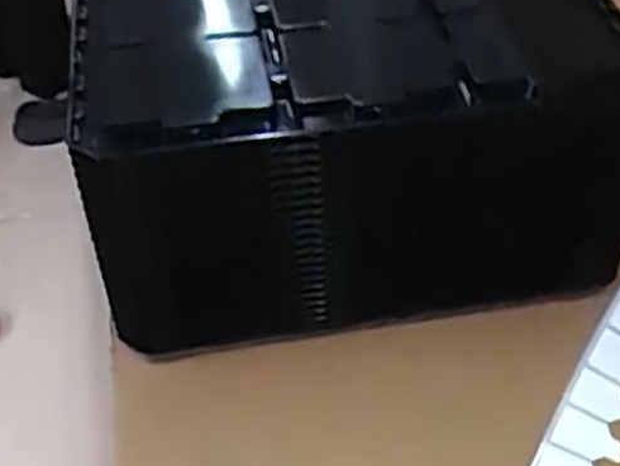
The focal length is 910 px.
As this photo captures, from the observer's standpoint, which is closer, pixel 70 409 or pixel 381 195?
pixel 381 195

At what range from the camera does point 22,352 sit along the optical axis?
56.93 inches

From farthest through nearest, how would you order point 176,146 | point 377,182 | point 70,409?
point 70,409
point 377,182
point 176,146

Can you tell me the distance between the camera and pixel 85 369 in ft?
4.473

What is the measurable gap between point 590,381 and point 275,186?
22.3cm

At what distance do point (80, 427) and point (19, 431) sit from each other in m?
0.097

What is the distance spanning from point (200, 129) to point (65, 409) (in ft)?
3.235

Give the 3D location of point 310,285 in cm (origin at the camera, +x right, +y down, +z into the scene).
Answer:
(0.1, 3.4, 58.6)

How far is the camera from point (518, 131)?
53.2 cm

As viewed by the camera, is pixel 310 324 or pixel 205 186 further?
pixel 310 324

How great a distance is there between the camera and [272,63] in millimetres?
531

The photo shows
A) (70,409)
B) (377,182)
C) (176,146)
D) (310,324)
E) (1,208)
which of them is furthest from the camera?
(1,208)

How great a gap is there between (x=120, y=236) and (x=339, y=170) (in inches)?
5.42

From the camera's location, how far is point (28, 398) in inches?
54.77

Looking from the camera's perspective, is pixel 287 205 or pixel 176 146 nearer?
pixel 176 146

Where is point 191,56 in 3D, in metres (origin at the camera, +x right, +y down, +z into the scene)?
(-0.068, -0.102, 0.531)

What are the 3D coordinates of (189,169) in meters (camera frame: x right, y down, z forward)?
(-0.066, -0.035, 0.502)

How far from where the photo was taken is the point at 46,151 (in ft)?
5.517

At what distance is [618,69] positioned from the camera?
53.0cm

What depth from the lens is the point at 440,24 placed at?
22.52 inches

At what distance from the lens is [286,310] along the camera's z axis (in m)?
0.598

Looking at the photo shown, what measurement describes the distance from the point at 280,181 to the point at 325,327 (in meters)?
0.130
